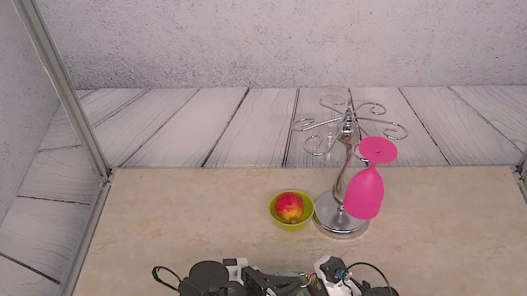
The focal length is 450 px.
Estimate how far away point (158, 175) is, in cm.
123.7
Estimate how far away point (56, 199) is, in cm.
104.0
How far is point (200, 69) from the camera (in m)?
1.041
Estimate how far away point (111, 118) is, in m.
1.148
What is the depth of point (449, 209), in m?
1.151
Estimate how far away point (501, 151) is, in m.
1.239
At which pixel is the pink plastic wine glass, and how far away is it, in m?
(365, 190), 0.911 m
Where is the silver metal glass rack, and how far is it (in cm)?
(346, 119), 90.6 cm
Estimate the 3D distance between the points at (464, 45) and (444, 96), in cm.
13.6
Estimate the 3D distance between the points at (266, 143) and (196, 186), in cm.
22.2
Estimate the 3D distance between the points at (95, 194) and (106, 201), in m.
0.092
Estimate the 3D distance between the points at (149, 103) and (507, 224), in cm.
94.3
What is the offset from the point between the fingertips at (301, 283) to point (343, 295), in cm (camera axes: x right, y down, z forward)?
6.4, 0.5, -7.9
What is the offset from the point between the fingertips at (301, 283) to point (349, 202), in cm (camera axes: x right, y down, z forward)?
10.8, -14.0, 17.3
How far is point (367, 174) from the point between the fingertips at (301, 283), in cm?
27.1
